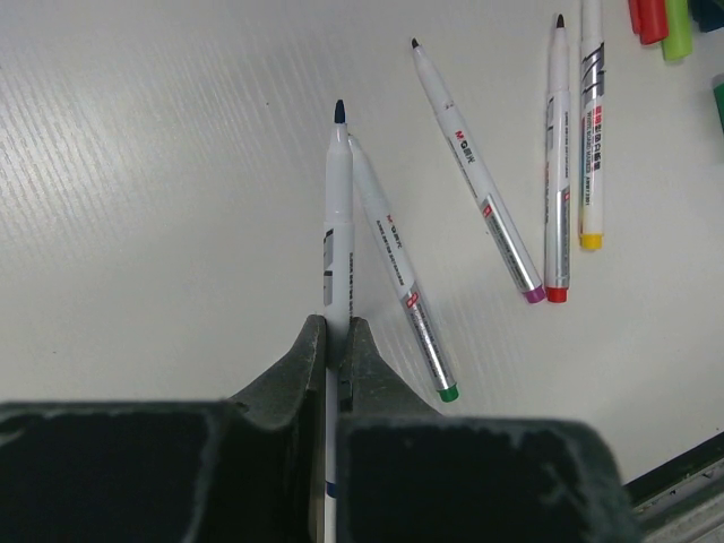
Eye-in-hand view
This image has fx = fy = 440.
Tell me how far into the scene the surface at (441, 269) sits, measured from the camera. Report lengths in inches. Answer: 8.2 in
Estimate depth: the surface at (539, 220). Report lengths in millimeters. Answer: 215 mm
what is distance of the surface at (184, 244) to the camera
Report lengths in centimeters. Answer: 18.2 cm
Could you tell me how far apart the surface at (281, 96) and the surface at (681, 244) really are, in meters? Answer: 0.220 m
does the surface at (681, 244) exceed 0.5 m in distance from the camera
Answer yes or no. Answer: No
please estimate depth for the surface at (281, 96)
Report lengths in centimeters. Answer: 18.4 cm
